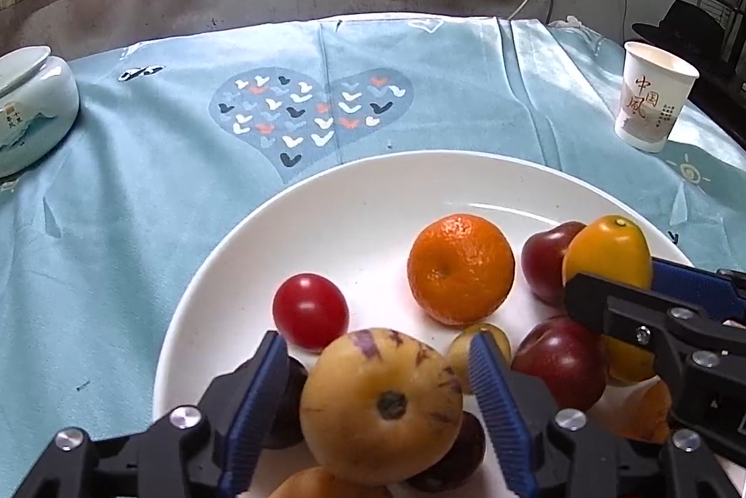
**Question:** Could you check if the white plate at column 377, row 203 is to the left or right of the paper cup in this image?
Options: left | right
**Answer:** left

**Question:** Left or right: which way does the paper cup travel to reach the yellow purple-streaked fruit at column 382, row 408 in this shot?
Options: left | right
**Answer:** left

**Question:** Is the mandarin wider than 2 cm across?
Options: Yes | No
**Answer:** Yes

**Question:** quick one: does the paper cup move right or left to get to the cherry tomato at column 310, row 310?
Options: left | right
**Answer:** left

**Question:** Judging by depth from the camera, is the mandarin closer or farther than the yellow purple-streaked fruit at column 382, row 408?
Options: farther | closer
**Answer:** farther

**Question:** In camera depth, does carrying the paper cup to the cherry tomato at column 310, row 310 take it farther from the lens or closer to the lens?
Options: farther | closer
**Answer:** closer

